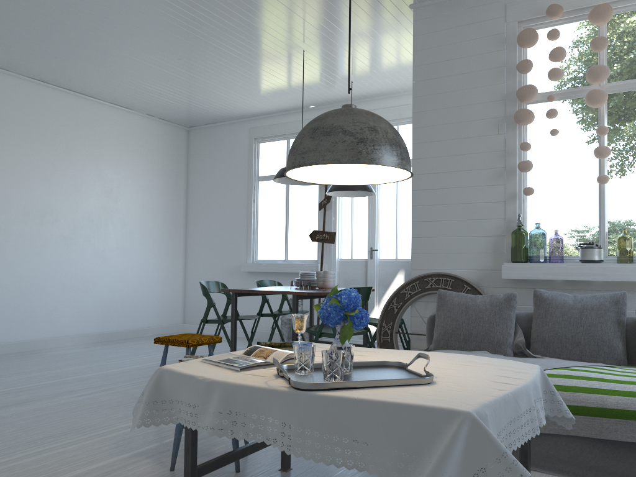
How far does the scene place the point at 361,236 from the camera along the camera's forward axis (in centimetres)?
815

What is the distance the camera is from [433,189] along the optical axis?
5.09m

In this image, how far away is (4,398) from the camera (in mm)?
4733

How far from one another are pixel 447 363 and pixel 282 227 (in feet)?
21.2

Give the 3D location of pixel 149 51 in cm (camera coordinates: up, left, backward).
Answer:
(231, 198, -646)

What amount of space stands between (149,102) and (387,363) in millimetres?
7221

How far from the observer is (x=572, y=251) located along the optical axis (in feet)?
14.8

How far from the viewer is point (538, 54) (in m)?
4.72

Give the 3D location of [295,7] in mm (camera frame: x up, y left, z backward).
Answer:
(2330, 213, -5329)

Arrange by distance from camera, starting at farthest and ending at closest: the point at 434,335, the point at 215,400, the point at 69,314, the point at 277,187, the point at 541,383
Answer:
1. the point at 277,187
2. the point at 69,314
3. the point at 434,335
4. the point at 541,383
5. the point at 215,400

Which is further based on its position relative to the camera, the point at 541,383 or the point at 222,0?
the point at 222,0

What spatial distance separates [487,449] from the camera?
1738mm

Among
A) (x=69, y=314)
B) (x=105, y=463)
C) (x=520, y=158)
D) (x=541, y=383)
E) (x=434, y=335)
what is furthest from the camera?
(x=69, y=314)

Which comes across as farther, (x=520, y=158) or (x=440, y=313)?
(x=520, y=158)

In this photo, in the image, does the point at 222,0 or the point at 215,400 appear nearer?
the point at 215,400

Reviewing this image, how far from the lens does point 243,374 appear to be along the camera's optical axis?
2.30 meters

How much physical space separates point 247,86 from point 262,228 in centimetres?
242

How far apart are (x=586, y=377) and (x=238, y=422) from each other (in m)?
2.24

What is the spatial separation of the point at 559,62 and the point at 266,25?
114 inches

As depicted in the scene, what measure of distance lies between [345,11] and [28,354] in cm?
564

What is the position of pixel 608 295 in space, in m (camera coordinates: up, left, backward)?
(-0.34, -2.08, -3.94)

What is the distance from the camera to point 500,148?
15.7 ft

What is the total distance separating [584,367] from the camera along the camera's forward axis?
11.5ft
